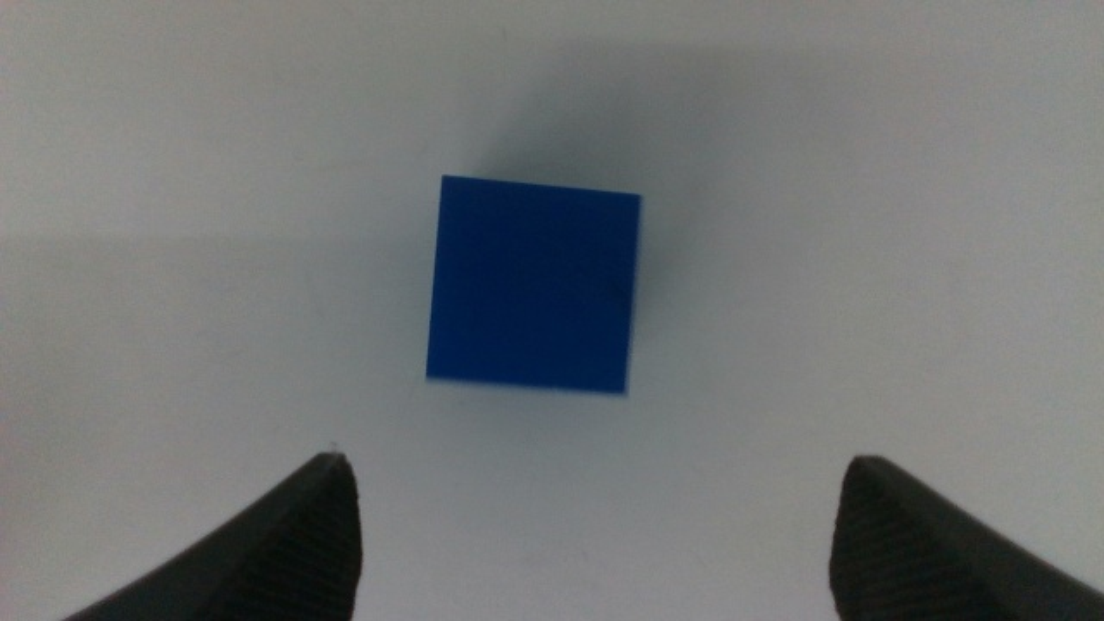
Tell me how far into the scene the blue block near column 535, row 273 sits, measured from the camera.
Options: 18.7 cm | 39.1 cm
18.7 cm
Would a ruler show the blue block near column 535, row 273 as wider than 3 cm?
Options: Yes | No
Yes
